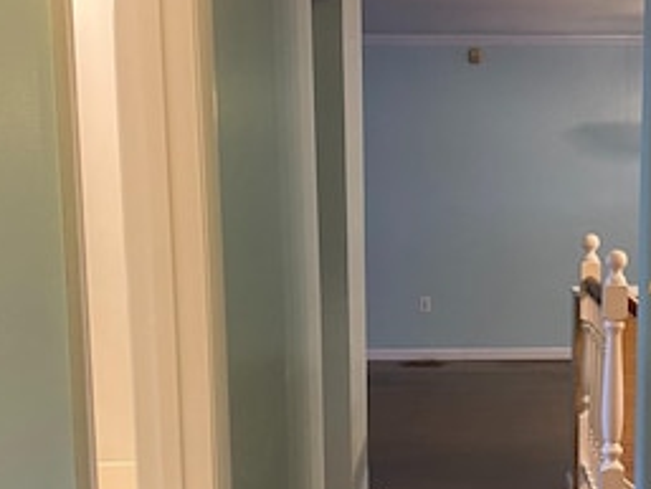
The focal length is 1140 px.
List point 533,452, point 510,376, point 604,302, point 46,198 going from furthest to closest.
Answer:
point 510,376 > point 533,452 > point 604,302 > point 46,198

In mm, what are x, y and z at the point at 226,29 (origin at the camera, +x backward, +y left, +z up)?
(-1955, 155, 348)

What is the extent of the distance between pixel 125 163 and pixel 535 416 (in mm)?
5221

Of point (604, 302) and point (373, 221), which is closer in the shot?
point (604, 302)

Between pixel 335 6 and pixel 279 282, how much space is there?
1694 millimetres

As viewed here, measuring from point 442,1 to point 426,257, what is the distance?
249 centimetres

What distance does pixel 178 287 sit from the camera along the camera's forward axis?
1721 mm

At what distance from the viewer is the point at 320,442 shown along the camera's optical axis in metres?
3.17

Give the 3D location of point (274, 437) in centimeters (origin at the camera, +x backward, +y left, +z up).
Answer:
(-237, 10, -40)

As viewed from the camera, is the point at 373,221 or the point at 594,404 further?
the point at 373,221

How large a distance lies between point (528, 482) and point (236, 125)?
361cm

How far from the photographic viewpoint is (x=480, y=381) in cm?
773

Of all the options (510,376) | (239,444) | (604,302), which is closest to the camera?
(239,444)

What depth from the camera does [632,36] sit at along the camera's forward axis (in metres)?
8.19

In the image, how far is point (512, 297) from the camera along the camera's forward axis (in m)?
8.57

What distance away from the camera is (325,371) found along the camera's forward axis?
406 centimetres

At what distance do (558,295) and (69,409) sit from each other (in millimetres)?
7620

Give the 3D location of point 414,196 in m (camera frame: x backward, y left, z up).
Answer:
(-8.61, -0.67, 0.36)

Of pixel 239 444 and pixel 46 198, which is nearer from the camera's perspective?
pixel 46 198

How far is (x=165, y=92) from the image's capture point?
1.71 meters

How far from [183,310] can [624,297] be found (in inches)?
107

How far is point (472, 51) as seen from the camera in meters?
8.40

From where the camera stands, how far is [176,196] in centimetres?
172
